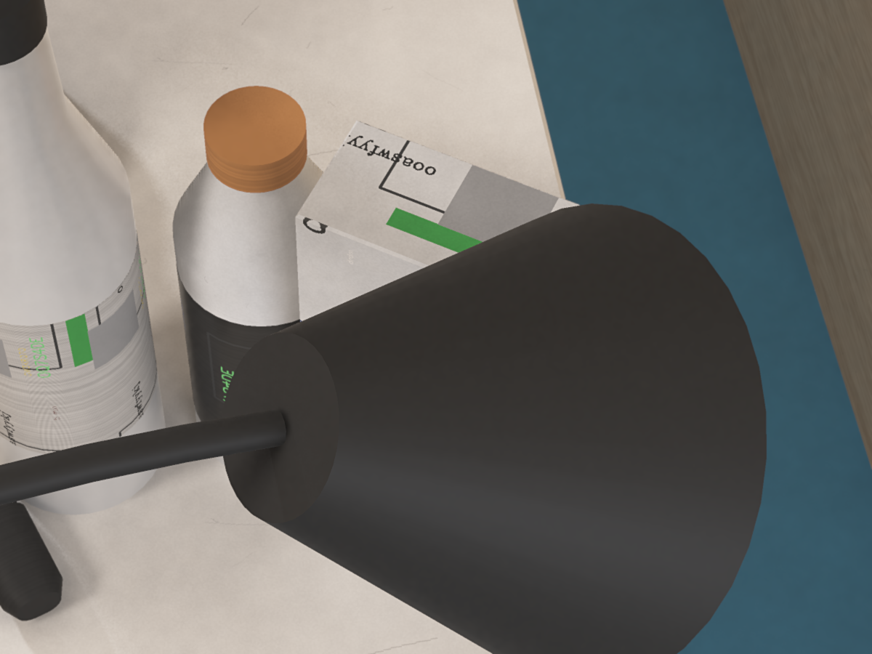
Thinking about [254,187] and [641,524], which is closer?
[641,524]

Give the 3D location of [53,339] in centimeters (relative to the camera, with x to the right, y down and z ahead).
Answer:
(-11.5, 0.4, 64.3)

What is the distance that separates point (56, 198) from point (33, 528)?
0.151 meters

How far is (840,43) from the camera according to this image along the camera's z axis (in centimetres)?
151.3

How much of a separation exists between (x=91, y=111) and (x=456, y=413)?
16.70 inches

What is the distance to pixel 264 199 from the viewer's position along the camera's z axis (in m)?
0.633

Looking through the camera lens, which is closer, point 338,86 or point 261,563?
point 261,563

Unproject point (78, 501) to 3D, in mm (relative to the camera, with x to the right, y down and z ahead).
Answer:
(-121, 59, 724)

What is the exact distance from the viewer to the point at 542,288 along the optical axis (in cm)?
46.7

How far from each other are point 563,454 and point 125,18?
0.460m

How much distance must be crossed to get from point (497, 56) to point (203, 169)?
0.762 feet

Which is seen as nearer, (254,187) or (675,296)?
(675,296)

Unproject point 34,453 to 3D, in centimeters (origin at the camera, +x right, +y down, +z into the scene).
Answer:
(-13.1, 4.1, 70.0)

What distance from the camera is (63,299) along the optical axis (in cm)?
62.9

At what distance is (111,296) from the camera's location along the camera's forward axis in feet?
2.111

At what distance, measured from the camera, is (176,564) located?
2.368 feet

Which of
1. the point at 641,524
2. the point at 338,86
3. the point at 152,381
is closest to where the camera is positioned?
the point at 641,524

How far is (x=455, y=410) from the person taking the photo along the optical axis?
1.454 feet

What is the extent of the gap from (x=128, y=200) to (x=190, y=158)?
18.7 centimetres

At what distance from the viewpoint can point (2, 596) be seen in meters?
0.697

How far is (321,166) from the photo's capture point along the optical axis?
819 mm

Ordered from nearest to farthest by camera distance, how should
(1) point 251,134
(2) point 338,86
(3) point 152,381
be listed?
1. (1) point 251,134
2. (3) point 152,381
3. (2) point 338,86

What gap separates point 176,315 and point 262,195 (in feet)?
0.514
